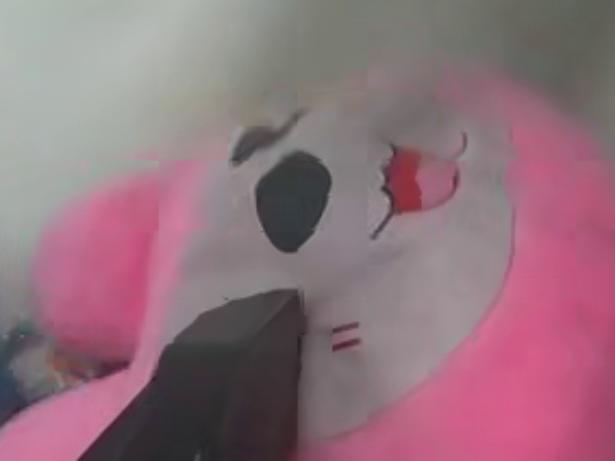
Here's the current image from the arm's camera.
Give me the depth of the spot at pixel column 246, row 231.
12.4cm
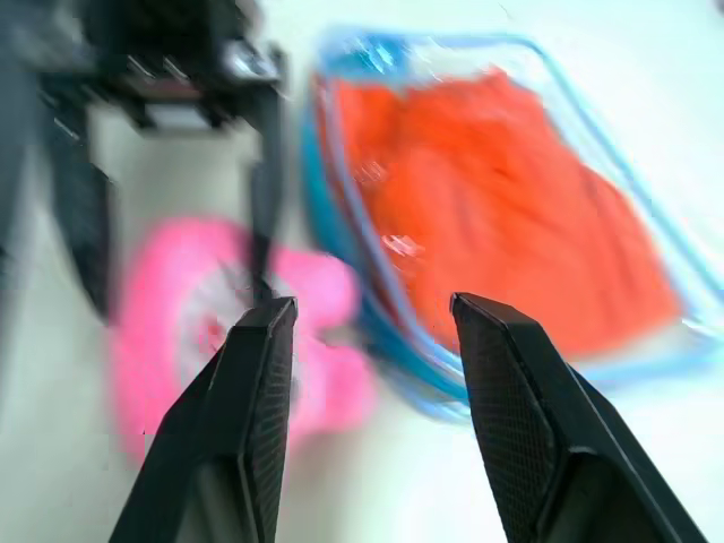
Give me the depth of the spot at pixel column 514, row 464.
6.8cm
